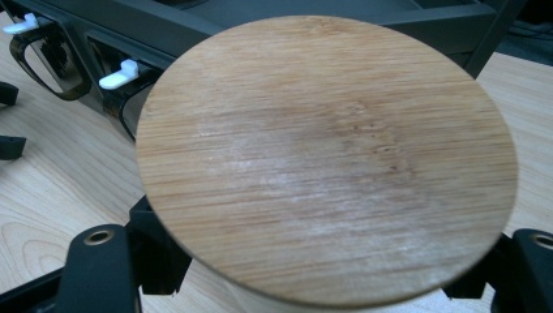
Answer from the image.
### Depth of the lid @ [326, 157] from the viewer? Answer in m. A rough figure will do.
Relative to the camera, the lid @ [326, 157] sits at a depth of 0.07 meters.

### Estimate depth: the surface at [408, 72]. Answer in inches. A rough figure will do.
The range from the camera to the surface at [408, 72] is 3 inches.

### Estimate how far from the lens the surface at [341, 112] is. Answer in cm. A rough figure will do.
From the viewpoint of this photo, the surface at [341, 112] is 7 centimeters away.

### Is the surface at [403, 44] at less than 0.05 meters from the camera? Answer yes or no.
no

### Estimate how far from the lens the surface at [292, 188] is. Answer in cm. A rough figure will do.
Measured from the camera, the surface at [292, 188] is 6 centimeters away.

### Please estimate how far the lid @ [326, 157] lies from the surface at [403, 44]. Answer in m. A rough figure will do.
Straight-line distance, the lid @ [326, 157] to the surface at [403, 44]: 0.05 meters.

